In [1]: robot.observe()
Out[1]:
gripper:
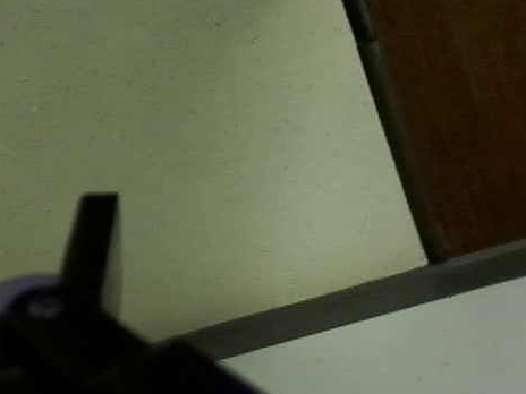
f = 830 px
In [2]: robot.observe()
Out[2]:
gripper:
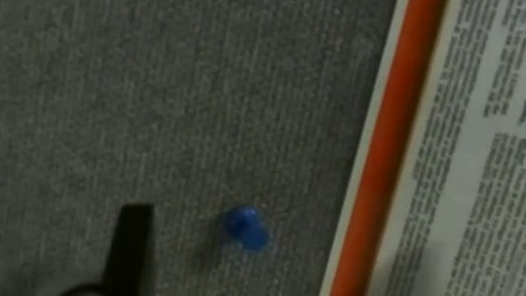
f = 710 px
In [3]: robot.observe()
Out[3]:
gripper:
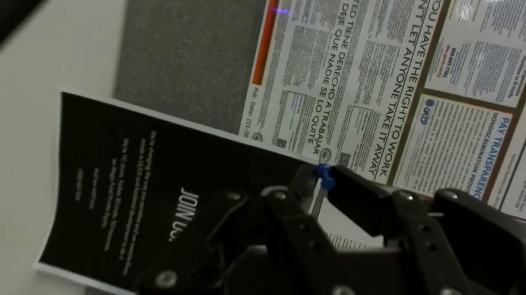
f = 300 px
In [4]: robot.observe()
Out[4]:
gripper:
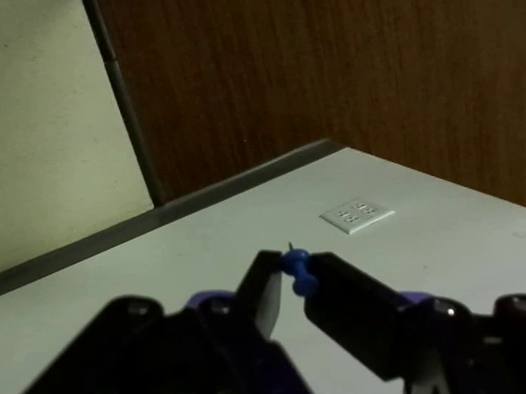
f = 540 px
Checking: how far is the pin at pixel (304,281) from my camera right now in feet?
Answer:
0.5 feet.
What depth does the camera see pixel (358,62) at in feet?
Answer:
5.6 feet.
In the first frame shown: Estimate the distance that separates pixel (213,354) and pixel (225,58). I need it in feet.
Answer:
1.7 feet.
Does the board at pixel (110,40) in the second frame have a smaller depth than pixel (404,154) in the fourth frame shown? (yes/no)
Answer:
Yes.
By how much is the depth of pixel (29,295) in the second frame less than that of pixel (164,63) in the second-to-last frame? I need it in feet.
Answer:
0.3 feet.
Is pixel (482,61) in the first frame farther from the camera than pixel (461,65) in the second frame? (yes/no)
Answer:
Yes.
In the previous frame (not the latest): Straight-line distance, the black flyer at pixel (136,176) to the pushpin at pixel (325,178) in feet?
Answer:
0.8 feet.
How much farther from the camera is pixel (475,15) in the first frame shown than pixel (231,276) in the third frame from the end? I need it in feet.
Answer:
4.0 feet.
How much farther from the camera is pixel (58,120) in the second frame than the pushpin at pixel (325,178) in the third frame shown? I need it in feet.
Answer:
0.1 feet.
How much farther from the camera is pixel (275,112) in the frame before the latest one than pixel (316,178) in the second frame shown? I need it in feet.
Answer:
0.4 feet.
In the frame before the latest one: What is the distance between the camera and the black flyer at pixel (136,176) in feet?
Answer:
1.0 feet.
